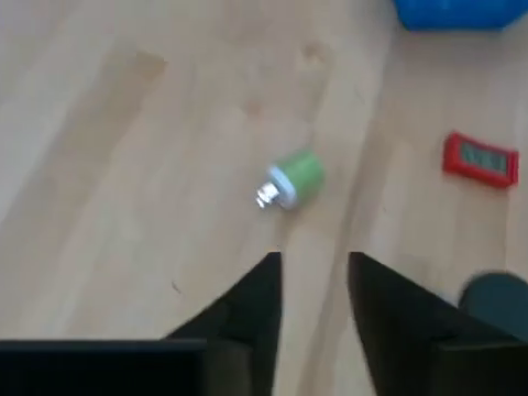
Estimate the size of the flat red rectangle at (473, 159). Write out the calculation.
Real span ≈ 6.5 cm
Edge pixels: (443, 149), (517, 173)
Span in pixels = √((517 - 443)² + (173 - 149)²) = 78 px
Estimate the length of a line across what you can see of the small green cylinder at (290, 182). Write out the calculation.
Real span ≈ 5.7 cm
Edge pixels: (256, 200), (322, 167)
Span in pixels = √((322 - 256)² + (200 - 167)²) = 74 px
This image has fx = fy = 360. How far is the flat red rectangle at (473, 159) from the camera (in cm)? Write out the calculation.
Depth = focal length × real span / span in pixels = 360 × 6.5 / 78 = 30.0 cm
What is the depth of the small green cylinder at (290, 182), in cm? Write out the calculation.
Depth = focal length × real span / span in pixels = 360 × 5.7 / 74 = 27.7 cm
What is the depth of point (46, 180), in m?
0.26
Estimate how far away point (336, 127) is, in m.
0.31
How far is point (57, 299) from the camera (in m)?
0.24
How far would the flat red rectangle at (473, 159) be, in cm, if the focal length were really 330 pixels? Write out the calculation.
Depth = focal length × real span / span in pixels = 330 × 6.5 / 78 = 27.5 cm
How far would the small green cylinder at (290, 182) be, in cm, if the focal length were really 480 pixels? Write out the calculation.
Depth = focal length × real span / span in pixels = 480 × 5.7 / 74 = 37.0 cm
